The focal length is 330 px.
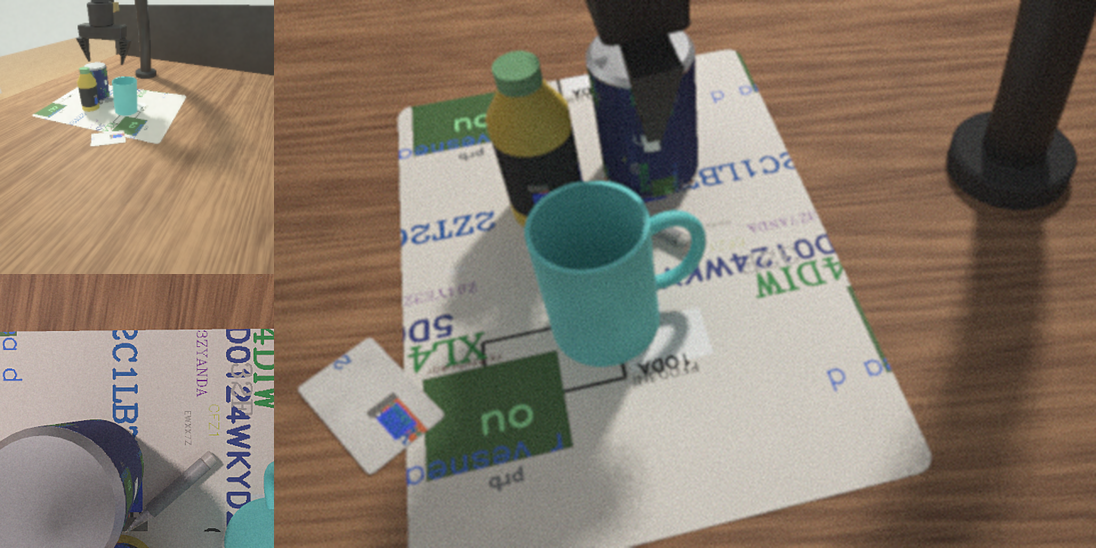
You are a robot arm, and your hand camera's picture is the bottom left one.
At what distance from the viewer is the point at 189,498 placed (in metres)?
0.253

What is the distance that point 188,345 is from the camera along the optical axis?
0.252m

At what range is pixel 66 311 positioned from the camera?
26.3 cm

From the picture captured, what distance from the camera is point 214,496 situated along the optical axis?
25.1 cm

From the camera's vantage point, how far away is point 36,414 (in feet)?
0.870

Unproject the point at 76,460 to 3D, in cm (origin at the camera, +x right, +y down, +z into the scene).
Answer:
(-2.7, 2.2, 14.9)

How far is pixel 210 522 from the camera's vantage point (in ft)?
0.825

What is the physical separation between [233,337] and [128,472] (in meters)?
0.140

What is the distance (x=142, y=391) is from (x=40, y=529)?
134 millimetres

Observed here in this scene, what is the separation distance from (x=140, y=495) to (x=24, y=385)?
0.126m

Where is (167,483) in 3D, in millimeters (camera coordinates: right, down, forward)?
(24, 57, 255)

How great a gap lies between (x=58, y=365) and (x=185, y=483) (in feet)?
0.443

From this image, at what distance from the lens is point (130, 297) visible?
10.14 inches

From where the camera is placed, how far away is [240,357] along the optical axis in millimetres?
248

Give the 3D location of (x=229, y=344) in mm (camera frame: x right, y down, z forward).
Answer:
(72, -52, 249)

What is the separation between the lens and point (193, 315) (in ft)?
0.828
